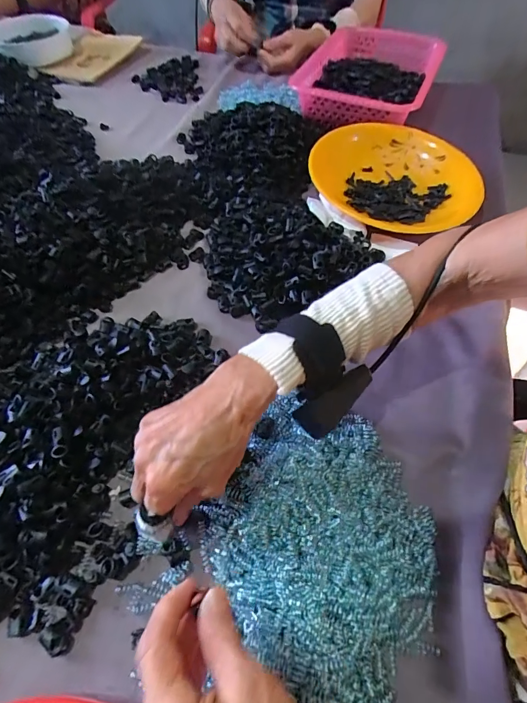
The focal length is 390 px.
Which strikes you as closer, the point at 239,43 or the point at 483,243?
the point at 483,243

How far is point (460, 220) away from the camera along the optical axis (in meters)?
0.506

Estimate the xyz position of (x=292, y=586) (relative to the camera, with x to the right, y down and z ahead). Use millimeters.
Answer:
(22, 172, 285)

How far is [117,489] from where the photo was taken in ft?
1.154

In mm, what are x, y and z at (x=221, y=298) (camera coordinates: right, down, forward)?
(-49, -63, 461)

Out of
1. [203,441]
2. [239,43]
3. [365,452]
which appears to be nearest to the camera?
[203,441]

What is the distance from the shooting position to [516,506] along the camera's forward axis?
0.920 feet

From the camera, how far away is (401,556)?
29.8 cm

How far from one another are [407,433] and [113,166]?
0.509 metres

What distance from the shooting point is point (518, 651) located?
0.241 meters

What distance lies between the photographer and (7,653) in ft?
0.950

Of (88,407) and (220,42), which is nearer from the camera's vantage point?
(88,407)

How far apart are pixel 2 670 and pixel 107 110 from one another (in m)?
0.794

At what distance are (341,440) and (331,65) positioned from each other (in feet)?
2.216

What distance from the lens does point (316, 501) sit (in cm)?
31.3

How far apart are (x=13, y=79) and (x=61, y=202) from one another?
0.497 metres

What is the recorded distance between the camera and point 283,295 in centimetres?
44.5

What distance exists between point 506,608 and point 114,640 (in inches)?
10.81

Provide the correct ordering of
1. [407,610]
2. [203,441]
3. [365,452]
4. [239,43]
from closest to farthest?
1. [203,441]
2. [407,610]
3. [365,452]
4. [239,43]

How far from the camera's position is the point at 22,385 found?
38.9 centimetres

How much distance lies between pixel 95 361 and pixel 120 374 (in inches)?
1.05

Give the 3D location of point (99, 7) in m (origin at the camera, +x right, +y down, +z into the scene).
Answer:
(-0.455, -0.959, 1.091)

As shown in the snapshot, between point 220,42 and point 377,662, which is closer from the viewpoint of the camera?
point 377,662
